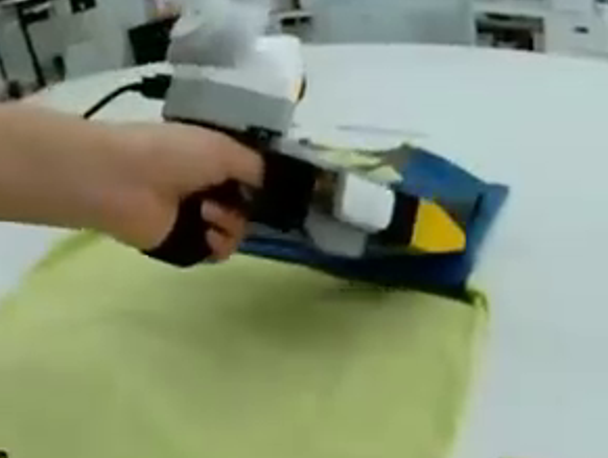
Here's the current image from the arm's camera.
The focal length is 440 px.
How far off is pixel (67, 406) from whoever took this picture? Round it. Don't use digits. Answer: twenty-one centimetres
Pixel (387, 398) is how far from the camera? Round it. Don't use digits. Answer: twenty centimetres
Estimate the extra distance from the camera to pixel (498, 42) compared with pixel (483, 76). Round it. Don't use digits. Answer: two hundred sixty-four centimetres
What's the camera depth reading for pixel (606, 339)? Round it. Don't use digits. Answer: twenty centimetres
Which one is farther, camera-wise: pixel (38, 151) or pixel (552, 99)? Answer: pixel (552, 99)
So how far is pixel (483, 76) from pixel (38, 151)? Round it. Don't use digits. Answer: sixty-eight centimetres
